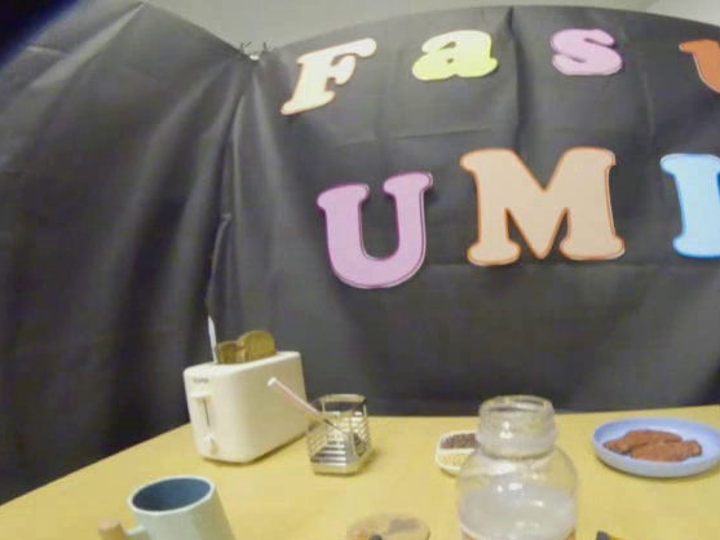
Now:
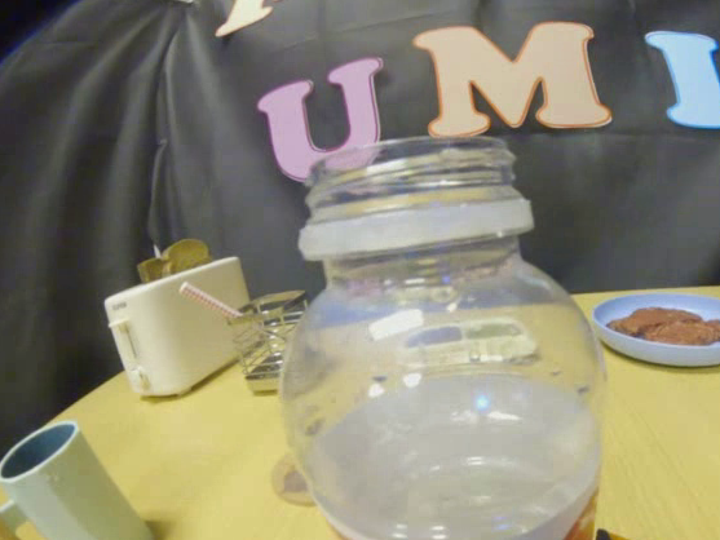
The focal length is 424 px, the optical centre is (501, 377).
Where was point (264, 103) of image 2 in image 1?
[323, 200]
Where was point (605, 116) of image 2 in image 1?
[619, 248]
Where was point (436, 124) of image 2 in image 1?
[474, 249]
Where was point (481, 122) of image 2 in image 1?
[513, 250]
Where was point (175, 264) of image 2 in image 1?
[248, 351]
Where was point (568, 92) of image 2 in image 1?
[589, 223]
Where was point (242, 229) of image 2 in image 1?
[295, 319]
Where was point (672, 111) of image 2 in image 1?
[678, 241]
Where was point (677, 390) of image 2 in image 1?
[651, 495]
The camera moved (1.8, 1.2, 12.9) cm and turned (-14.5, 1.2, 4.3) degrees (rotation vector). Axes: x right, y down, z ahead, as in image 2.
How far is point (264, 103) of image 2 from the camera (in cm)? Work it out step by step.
Match in image 1: (323, 200)
Lens distortion: too large to triangulate
Depth by eye: about 63.6 cm
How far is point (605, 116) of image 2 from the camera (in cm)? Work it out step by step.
Match in image 1: (619, 248)
Lens distortion: too large to triangulate
Depth by eye: about 62.2 cm
